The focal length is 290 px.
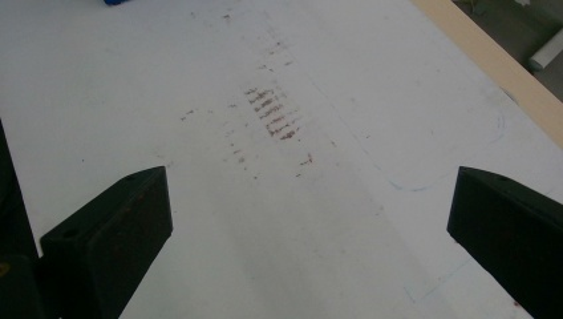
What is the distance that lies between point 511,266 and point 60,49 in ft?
1.37

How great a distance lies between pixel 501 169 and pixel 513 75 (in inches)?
5.83

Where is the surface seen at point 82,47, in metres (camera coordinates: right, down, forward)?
(-0.222, -0.126, 0.321)

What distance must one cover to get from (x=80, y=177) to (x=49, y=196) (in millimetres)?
28

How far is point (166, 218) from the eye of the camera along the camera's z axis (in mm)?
90

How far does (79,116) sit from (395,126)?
328 millimetres

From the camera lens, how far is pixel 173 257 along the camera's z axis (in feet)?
0.79

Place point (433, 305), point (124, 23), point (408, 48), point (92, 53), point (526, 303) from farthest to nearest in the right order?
point (408, 48), point (124, 23), point (92, 53), point (433, 305), point (526, 303)

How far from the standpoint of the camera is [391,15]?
15.24 inches

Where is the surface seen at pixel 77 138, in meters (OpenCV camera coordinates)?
(-0.197, -0.019, 0.277)

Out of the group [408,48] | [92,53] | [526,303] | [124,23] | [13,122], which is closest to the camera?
[526,303]

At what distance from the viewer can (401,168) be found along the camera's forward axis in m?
0.30

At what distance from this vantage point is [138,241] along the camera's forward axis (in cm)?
7.4

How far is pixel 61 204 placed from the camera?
0.25 meters

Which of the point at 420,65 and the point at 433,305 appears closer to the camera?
the point at 433,305

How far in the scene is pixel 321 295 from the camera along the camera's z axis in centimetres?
24.1

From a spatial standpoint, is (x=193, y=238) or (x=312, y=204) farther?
(x=312, y=204)

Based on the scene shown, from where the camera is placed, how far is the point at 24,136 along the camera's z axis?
0.27 metres

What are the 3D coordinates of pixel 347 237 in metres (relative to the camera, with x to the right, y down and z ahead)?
(0.060, 0.071, 0.263)

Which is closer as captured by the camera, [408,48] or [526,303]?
[526,303]

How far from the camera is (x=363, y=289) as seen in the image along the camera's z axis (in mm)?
246

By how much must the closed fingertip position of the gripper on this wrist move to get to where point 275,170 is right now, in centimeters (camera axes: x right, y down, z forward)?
(-1.4, 0.5, 17.0)

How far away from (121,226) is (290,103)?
264 mm

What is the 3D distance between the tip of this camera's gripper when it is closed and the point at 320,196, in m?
0.17

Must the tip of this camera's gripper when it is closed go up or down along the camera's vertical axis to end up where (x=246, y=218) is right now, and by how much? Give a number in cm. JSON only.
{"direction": "down", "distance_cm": 4.7}

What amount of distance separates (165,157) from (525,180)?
14.63 inches

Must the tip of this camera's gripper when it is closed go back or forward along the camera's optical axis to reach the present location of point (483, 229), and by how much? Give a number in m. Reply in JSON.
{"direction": "back", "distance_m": 0.031}
